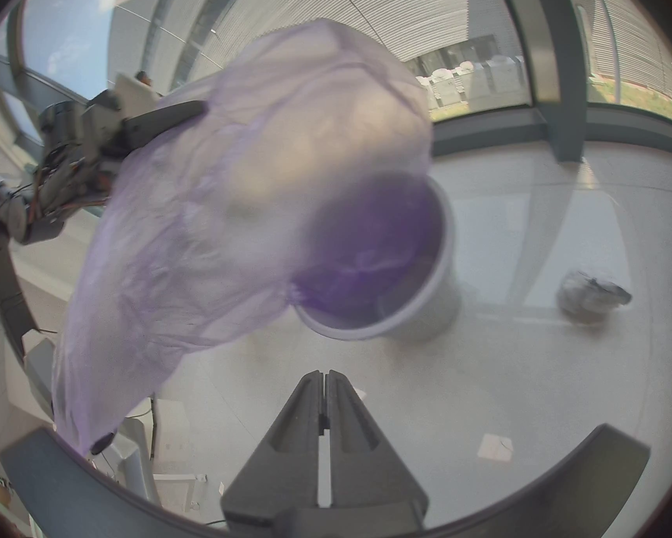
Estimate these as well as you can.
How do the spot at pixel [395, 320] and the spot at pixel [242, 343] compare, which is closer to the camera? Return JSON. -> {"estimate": "spot at pixel [395, 320]"}
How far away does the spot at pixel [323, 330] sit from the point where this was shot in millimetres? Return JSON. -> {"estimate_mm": 209}
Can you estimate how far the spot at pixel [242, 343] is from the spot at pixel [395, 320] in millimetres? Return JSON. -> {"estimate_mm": 729}
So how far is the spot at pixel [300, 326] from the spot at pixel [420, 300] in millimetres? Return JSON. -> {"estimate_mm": 459}
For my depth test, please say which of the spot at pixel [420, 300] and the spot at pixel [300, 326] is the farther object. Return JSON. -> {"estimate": "spot at pixel [300, 326]"}
